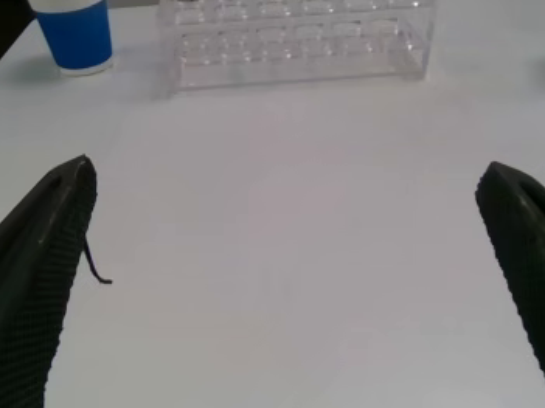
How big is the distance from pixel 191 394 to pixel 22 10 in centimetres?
319.7

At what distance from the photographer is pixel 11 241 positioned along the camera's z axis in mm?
86

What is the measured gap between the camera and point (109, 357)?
257mm

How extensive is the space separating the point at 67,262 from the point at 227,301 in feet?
0.627

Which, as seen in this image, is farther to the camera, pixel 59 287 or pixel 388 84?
pixel 388 84

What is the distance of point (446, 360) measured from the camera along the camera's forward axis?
255mm

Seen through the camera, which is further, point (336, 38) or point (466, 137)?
point (336, 38)

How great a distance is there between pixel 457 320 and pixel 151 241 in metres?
0.185

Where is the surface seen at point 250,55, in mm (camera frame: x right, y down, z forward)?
(-20, -134, 449)

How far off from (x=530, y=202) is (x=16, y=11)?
331.4 cm

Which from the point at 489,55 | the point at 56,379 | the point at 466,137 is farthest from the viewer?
the point at 489,55

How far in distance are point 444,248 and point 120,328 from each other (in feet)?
0.637

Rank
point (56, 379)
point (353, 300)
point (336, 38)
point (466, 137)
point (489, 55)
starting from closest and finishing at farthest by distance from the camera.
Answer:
point (56, 379)
point (353, 300)
point (466, 137)
point (336, 38)
point (489, 55)

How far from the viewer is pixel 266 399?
24.0 cm

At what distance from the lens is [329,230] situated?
1.058 feet

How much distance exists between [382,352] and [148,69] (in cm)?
36.8

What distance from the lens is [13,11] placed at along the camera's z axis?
2.808 m

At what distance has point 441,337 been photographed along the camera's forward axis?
0.264 meters

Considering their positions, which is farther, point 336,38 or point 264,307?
point 336,38

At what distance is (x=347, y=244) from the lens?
1.027 feet

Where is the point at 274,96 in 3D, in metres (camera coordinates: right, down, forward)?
(0.001, -0.096, 0.449)

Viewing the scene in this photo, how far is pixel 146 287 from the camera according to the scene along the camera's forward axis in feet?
0.952

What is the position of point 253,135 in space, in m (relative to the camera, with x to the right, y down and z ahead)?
(-0.015, -0.055, 0.402)
